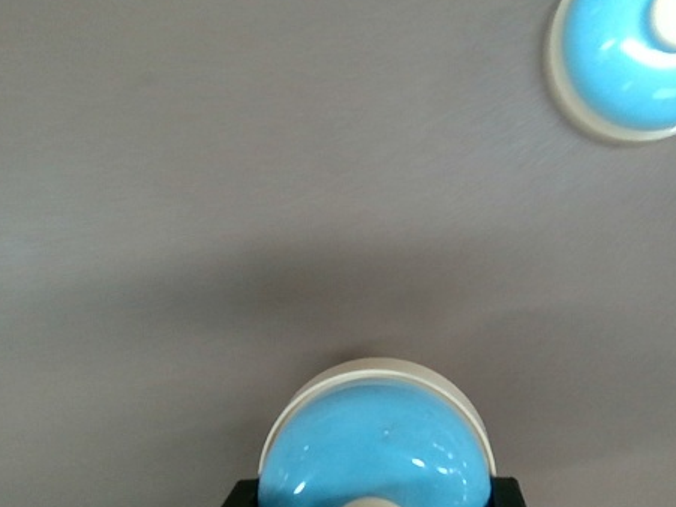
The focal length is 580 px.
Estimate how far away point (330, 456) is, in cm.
12.9
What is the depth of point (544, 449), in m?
0.227
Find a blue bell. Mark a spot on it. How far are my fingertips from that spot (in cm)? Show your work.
Where the fingertips would meet: at (375, 503), depth ≈ 16.4 cm
Blue bell: at (373, 506), depth ≈ 12.4 cm
Ahead = object depth - fingertip depth = 12.4 - 16.4 = -4.0 cm
Right of the fingertips ≈ 0.2 cm
Down from the fingertips ≈ -1.4 cm
Distance = √(ahead² + right² + down²) = √((-4.0)² + 0.2² + (-1.4)²) = 4.2 cm
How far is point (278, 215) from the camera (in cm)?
21.8
